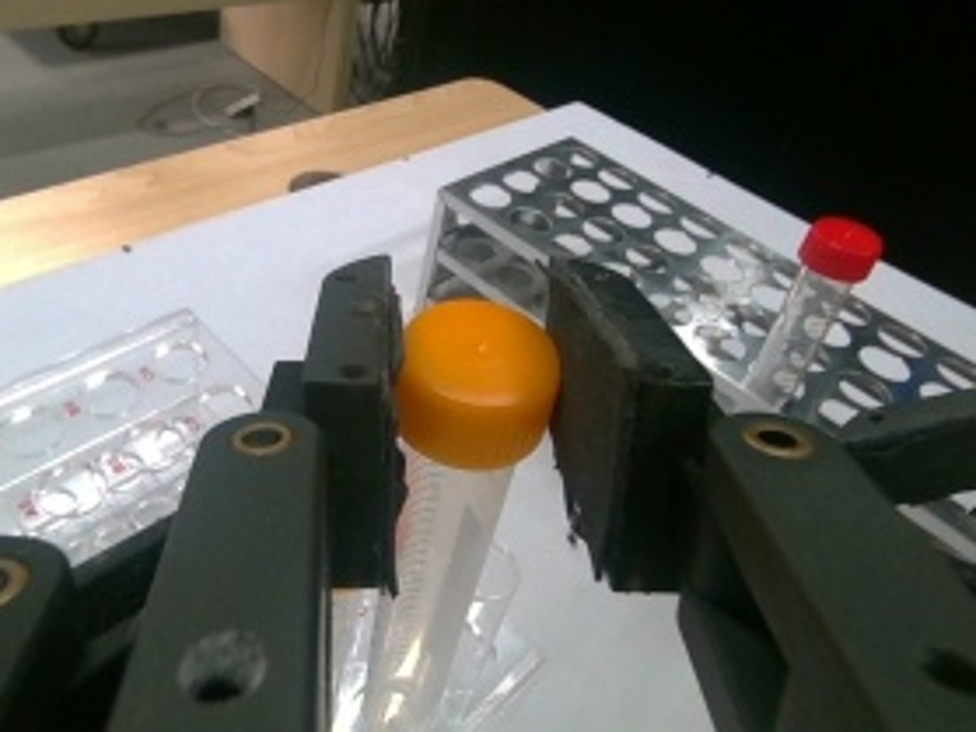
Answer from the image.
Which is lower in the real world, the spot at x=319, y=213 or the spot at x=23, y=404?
spot at x=319, y=213

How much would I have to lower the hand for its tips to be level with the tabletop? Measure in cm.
17.3

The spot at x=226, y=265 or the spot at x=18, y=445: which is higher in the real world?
spot at x=18, y=445

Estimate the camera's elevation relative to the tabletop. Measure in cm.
24.4

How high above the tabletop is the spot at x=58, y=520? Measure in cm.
6.9

